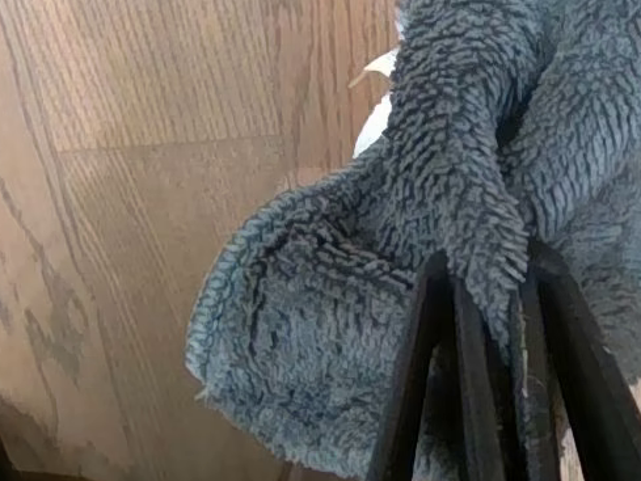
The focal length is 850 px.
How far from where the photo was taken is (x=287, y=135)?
1.535ft

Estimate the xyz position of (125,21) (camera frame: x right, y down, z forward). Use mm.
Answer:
(-100, -113, 460)

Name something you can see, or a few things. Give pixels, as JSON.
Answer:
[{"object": "cloth", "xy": [498, 150]}]

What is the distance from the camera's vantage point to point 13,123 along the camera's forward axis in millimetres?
489

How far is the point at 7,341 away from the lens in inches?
21.24

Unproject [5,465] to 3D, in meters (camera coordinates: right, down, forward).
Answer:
(-0.205, 0.148, 0.571)

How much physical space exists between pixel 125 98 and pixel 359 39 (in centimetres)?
13.1

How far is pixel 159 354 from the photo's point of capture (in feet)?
1.733

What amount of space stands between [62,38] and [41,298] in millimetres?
154

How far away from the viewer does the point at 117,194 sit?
49.5cm

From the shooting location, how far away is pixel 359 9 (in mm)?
440

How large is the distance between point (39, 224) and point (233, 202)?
0.115 metres

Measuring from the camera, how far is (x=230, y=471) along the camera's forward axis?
552mm

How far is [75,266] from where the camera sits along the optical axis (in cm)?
51.5
